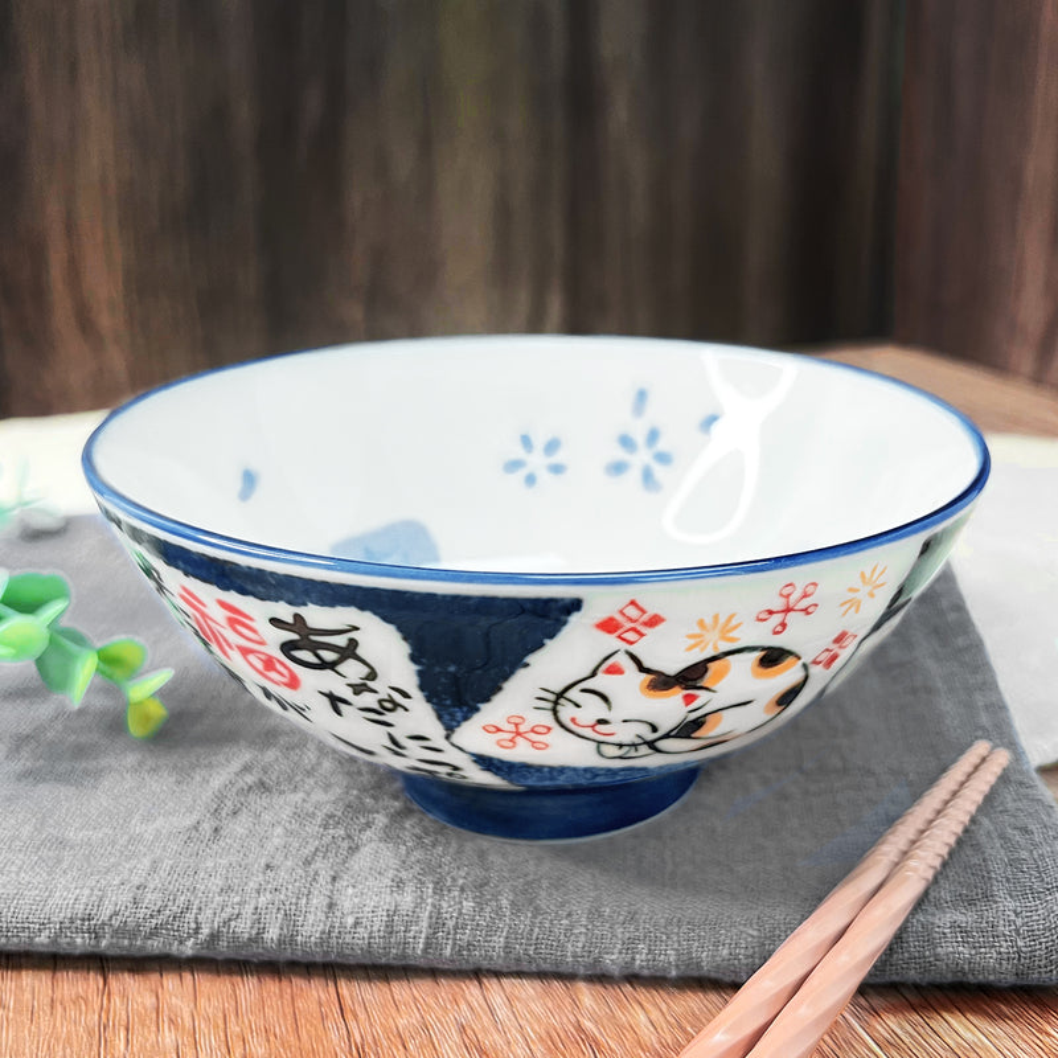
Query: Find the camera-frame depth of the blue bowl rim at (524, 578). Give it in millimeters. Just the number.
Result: 293
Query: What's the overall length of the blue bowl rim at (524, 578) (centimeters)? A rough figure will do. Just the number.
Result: 14
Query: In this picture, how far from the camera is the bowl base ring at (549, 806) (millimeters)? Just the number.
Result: 349
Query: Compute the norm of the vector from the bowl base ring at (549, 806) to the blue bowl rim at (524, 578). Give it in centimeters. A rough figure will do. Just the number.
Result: 7
